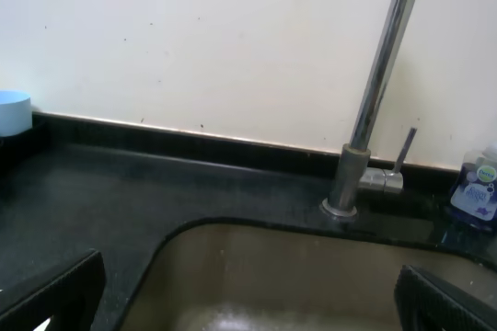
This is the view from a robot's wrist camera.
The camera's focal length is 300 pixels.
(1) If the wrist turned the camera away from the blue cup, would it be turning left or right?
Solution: right
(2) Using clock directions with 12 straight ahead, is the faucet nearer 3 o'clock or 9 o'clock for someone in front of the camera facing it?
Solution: 9 o'clock
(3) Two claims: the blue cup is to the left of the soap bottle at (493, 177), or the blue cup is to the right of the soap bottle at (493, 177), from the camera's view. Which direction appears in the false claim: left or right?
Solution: right
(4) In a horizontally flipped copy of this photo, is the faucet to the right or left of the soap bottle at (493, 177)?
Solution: right
